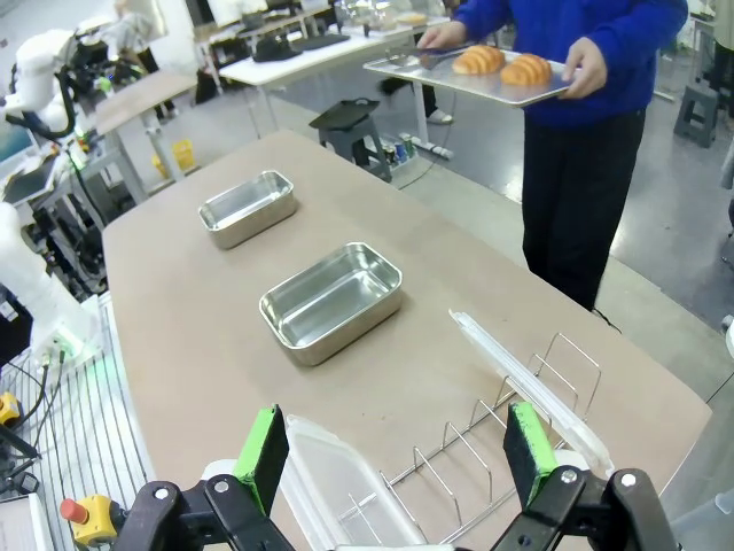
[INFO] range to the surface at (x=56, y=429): 69.0 cm
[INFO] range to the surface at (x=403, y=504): 39.5 cm
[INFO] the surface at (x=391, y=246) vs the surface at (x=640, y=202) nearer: the surface at (x=391, y=246)
